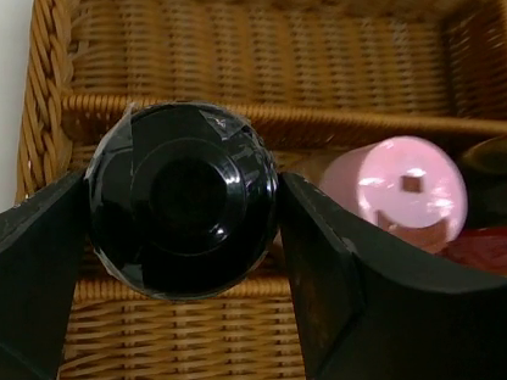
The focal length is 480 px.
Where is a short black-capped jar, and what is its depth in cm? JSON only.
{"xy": [184, 179], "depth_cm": 11.6}
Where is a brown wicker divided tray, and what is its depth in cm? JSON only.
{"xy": [338, 44], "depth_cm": 31.8}
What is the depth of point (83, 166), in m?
0.270
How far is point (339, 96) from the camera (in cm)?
31.1
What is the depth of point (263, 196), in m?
0.119
